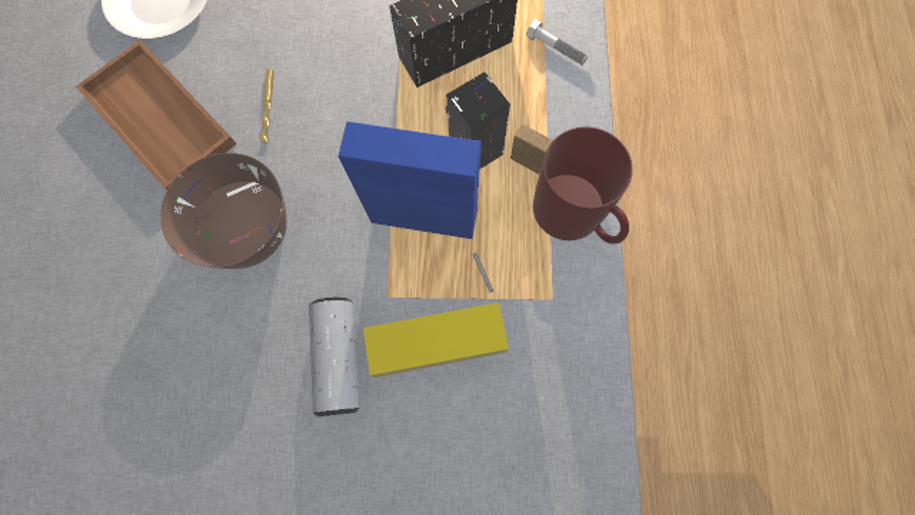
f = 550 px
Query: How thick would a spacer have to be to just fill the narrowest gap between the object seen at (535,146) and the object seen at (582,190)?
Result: about 11 mm
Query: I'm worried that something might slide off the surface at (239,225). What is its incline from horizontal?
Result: about 0 deg
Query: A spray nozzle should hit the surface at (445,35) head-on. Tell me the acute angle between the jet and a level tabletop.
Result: about 0 deg
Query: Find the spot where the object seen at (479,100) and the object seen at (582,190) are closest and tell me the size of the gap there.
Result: about 65 mm
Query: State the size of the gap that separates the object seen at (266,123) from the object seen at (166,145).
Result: about 35 mm
